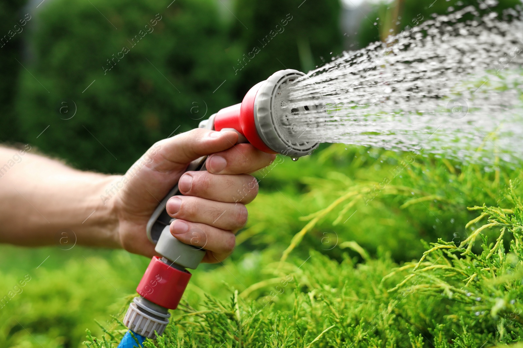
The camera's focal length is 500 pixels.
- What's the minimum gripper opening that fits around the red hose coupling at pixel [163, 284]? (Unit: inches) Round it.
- Probably around 1 in.
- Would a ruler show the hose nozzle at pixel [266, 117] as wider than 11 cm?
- No.
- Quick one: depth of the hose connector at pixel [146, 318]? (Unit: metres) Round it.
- 0.34 m from the camera.
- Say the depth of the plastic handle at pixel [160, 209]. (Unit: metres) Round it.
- Estimated at 0.38 m.
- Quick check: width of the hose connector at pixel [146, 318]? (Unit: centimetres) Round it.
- I'd put it at 3 cm.
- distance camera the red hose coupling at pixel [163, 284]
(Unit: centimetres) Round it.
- I'd estimate 34 cm.
